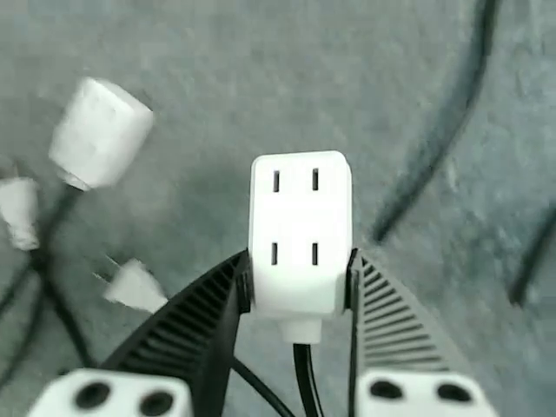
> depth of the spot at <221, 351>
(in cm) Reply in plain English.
I'd say 9.8 cm.
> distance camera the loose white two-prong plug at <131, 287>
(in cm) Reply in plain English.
20.5 cm from the camera.
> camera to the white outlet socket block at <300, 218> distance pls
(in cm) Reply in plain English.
The depth is 12.3 cm.
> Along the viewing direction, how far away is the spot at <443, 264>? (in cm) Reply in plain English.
Its depth is about 18.4 cm.
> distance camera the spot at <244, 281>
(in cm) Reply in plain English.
11.9 cm or so.
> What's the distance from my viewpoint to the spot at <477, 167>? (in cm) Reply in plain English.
Maybe 17.6 cm.
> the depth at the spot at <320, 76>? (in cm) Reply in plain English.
The spot at <320, 76> sits about 18.7 cm away.
